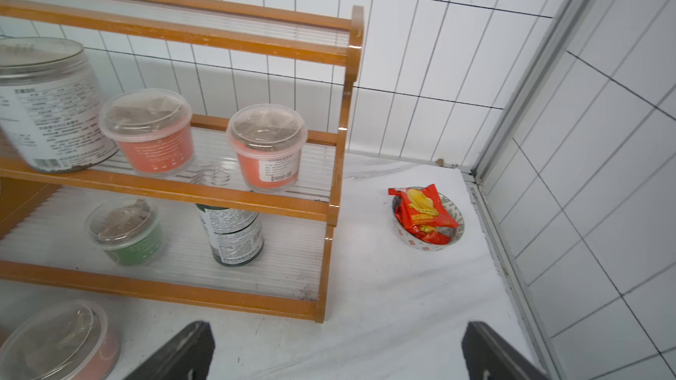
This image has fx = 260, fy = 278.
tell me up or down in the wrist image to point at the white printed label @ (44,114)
up

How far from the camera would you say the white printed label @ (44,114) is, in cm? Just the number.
23.4

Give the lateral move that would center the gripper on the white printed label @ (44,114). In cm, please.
26.5 left

